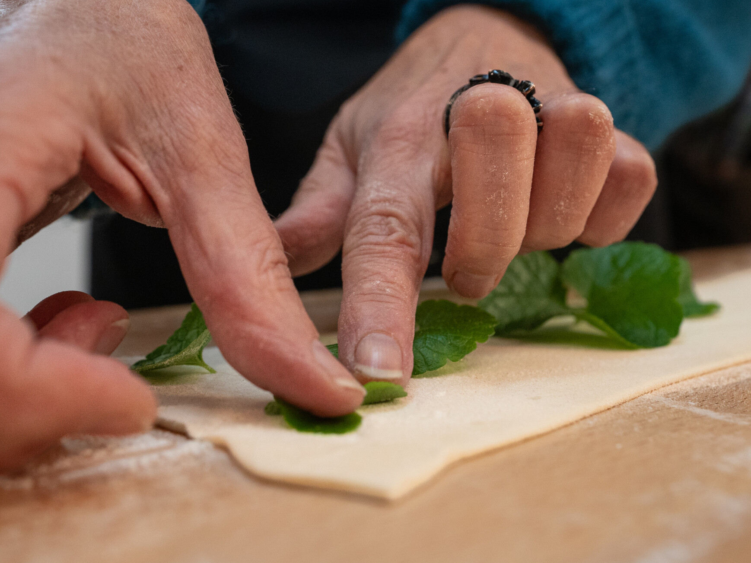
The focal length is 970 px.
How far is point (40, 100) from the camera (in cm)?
16.7
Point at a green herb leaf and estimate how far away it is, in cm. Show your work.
Position in the image: (628, 291)
Endpoints: (571, 253), (681, 323)
Span in pixels = √((681 - 571)² + (323 - 253)²) = 130 px
True span ≈ 3.4 cm
Distance from the camera = focal length · true span / span in pixels = 970 · 3.4 / 130 = 25.4 cm
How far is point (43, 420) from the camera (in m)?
0.16
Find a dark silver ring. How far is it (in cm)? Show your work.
Position in the image: (503, 81)
Endpoints: (450, 96), (534, 91)
Span in pixels = √((534 - 450)² + (96 - 91)²) = 84 px
True span ≈ 2.0 cm
Distance from the camera = focal length · true span / span in pixels = 970 · 2.0 / 84 = 23.1 cm
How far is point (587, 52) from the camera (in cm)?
29.9
